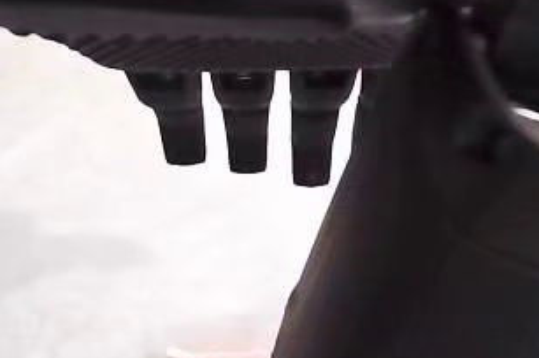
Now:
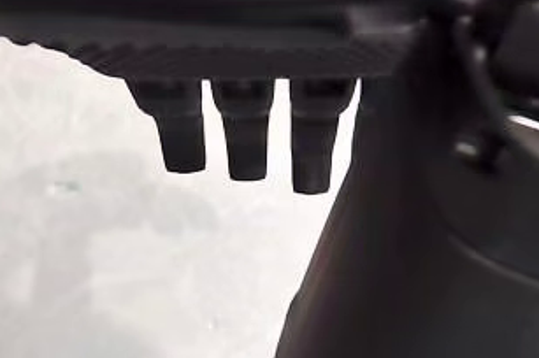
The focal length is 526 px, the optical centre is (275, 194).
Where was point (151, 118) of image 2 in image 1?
on the gripper
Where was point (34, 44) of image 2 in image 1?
on the gripper
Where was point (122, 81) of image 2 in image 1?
on the gripper
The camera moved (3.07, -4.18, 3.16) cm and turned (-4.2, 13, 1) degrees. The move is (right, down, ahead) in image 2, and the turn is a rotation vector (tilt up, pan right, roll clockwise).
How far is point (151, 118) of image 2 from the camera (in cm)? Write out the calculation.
In image 1: it moves with the camera, so can't triangulate
Depth ≈ 5.7 cm
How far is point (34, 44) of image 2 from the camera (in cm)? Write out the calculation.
In image 1: it moves with the camera, so can't triangulate
Depth ≈ 5.0 cm
